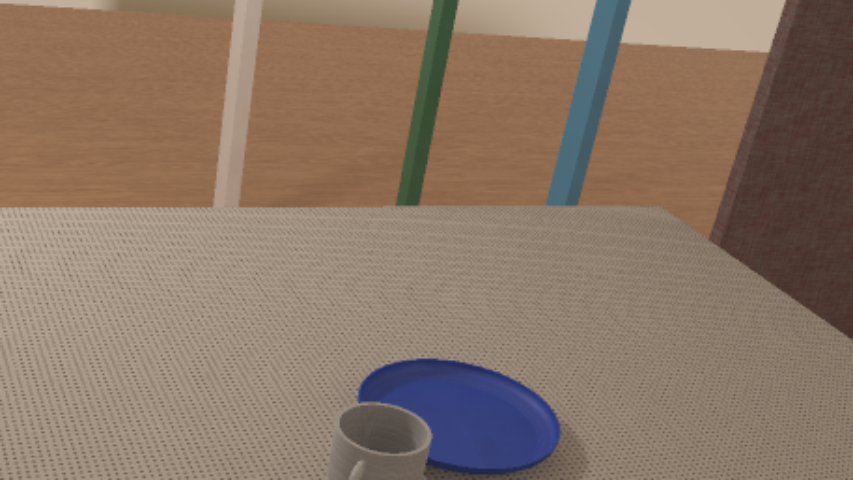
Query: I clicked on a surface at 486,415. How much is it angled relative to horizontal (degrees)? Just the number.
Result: 0
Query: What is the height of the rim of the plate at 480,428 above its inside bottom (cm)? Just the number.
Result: 1.8
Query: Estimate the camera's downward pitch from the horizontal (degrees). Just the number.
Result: 22
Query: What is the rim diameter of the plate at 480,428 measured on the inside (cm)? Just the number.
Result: 22.3
